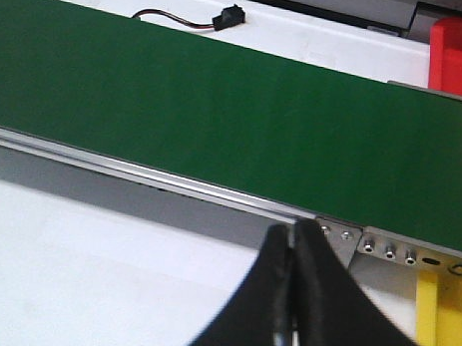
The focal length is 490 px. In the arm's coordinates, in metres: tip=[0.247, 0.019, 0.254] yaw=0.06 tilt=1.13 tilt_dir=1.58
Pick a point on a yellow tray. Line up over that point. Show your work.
Yellow tray: pixel (452, 323)
Going straight down, the gripper lands: below the picture
Error right in the picture ≈ 0.141 m
Error up in the picture ≈ 0.091 m
Picture right, in the arm's axes = (cos(yaw), sin(yaw)) = (cos(0.06), sin(0.06)) = (0.998, 0.060)
Picture up, in the arm's axes = (-sin(yaw), cos(yaw)) = (-0.060, 0.998)
Move = error right * picture right + error up * picture up = 0.141 * (0.998, 0.060) + 0.091 * (-0.060, 0.998) = (0.135, 0.099) m
Target = tip + move = (0.247, 0.019) + (0.135, 0.099) = (0.382, 0.118) m
Distance to move = sqrt(0.135^2 + 0.099^2) = 0.167 m
Lined up already (within 0.02 m)? 0.167 >= 0.02, so no
